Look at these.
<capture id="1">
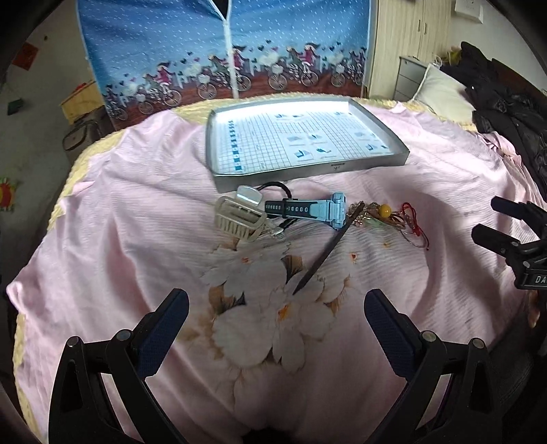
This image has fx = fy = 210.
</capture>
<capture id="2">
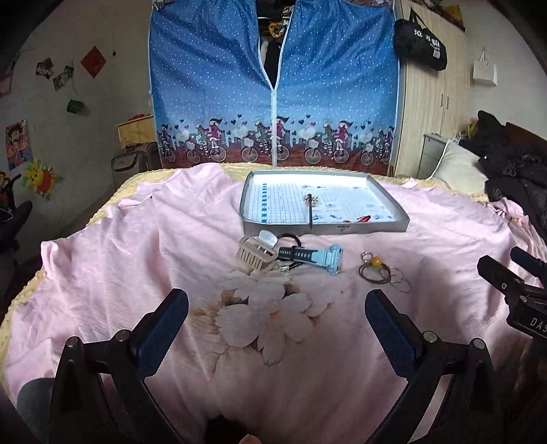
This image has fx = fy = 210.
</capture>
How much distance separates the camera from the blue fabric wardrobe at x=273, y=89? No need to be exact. 37 inches
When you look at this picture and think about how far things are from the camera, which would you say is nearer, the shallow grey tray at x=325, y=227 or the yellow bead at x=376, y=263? the yellow bead
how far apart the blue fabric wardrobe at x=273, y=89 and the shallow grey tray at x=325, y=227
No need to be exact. 38 inches
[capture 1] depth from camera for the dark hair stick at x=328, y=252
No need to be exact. 8 inches
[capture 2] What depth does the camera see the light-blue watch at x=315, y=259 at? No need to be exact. 11 inches
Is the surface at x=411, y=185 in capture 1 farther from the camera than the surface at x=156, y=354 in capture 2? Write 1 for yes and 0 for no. 1
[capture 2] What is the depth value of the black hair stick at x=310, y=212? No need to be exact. 16 inches
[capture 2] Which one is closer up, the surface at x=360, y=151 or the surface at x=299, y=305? the surface at x=299, y=305
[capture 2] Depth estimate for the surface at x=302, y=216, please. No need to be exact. 17 inches
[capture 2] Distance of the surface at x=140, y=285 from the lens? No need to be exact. 8 inches
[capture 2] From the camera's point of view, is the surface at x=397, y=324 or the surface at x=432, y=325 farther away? the surface at x=432, y=325
